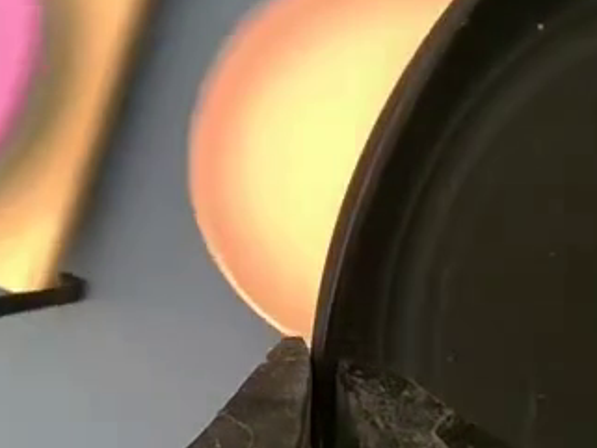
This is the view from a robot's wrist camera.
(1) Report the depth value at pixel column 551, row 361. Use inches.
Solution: It's roughly 5.3 inches from the lens.
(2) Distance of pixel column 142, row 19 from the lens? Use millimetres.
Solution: It's about 323 millimetres away.
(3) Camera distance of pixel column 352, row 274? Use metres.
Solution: It's about 0.106 metres away.
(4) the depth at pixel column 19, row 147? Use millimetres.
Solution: Somewhere near 297 millimetres.
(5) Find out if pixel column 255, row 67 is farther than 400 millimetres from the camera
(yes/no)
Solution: no
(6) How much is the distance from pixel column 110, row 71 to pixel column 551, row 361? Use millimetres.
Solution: Looks like 243 millimetres.
